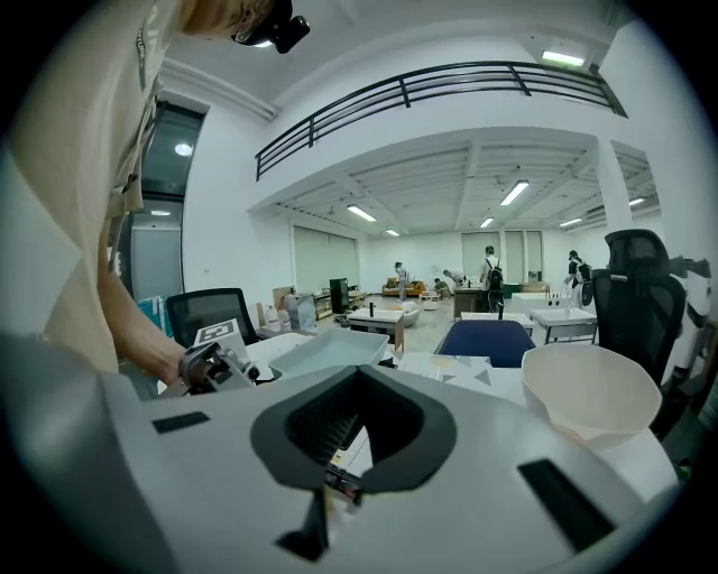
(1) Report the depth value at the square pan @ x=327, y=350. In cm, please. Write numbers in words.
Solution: forty-four centimetres
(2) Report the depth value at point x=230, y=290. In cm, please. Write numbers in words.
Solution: ninety-three centimetres
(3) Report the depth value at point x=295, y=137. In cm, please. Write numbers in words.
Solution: two hundred twenty-five centimetres
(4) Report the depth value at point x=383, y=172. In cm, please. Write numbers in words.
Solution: two hundred forty-one centimetres
